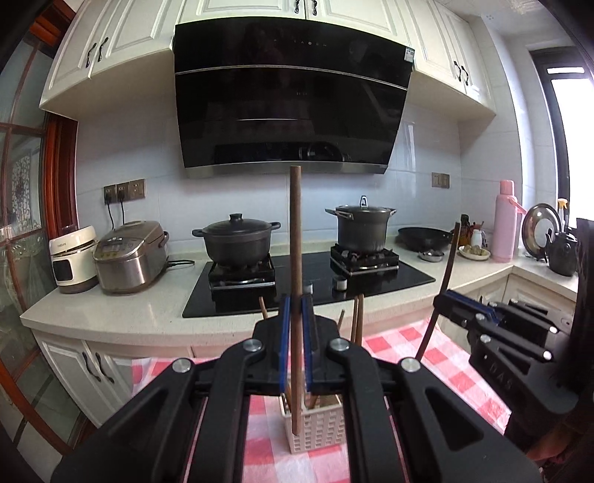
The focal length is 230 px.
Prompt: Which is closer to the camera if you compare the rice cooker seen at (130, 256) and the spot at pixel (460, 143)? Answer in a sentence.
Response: The rice cooker seen at (130, 256) is closest.

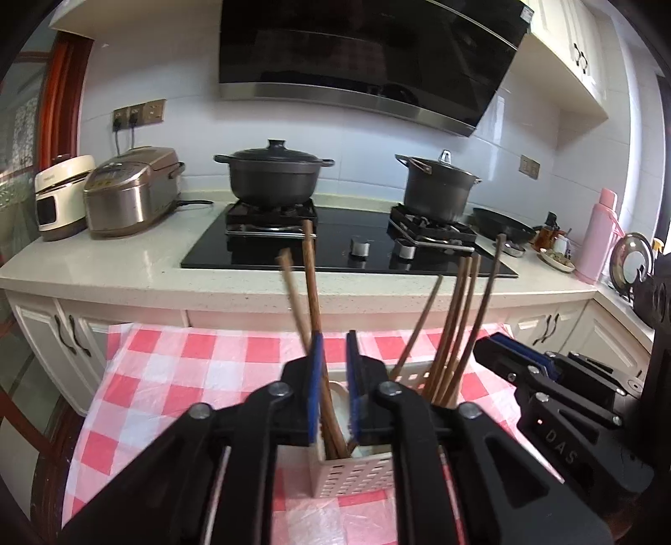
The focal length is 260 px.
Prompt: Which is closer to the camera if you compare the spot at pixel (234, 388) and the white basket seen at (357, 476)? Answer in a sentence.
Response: The white basket seen at (357, 476) is closest.

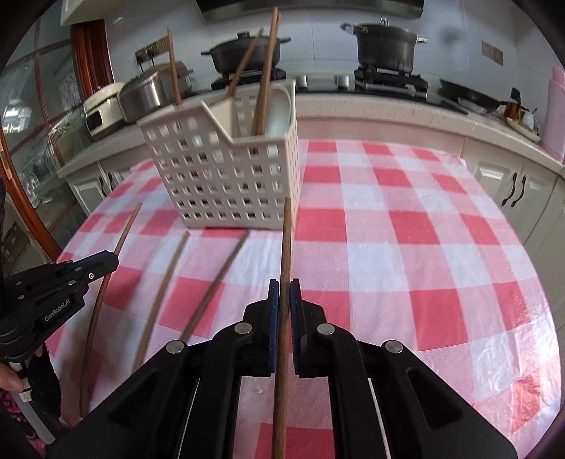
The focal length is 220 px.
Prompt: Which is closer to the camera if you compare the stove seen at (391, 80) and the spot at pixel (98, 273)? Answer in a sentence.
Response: The spot at pixel (98, 273) is closest.

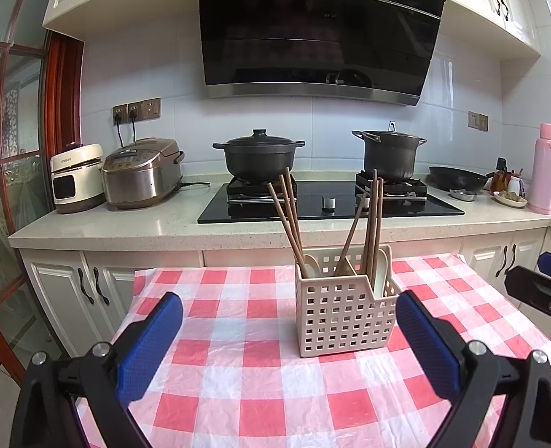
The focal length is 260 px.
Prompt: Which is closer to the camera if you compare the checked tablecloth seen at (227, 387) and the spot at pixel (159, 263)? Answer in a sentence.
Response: The checked tablecloth seen at (227, 387) is closest.

